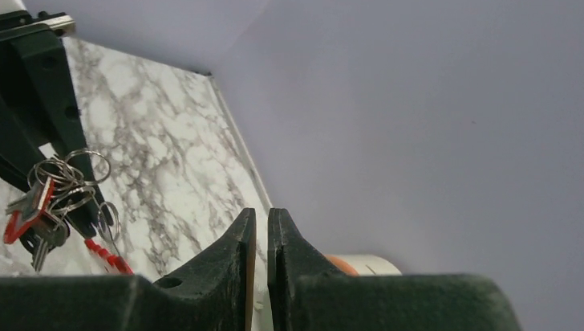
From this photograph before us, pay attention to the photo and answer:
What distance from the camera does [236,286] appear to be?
7.9 cm

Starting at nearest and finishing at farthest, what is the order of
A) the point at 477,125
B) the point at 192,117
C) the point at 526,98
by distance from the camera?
1. the point at 526,98
2. the point at 477,125
3. the point at 192,117

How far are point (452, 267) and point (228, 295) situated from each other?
0.666m

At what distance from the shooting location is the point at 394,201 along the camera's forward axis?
70.4 centimetres

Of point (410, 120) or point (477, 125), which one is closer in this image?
point (477, 125)

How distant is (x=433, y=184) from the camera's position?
25.87 inches

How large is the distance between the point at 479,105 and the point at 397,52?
0.624 feet

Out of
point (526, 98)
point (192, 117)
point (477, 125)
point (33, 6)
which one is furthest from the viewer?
point (192, 117)

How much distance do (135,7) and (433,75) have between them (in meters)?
0.648

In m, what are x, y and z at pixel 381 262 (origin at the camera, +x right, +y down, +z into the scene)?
(0.170, 0.185, 0.666)

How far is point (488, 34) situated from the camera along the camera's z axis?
59.9 centimetres

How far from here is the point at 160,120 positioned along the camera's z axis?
77.0cm

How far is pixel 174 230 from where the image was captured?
639 millimetres

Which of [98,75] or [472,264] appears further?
[98,75]

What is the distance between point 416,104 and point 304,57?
0.305 metres

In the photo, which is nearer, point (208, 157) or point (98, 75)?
point (98, 75)

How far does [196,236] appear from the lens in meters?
0.670

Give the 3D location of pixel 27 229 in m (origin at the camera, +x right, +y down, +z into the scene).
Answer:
(-0.137, 0.033, 0.173)

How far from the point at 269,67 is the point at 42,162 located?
0.771 meters

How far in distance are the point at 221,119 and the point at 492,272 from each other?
2.316ft

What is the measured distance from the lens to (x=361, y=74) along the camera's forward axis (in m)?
0.751

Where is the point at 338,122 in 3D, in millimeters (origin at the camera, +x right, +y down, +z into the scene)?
(103, -96, 787)

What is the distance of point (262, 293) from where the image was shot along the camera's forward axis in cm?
71.2
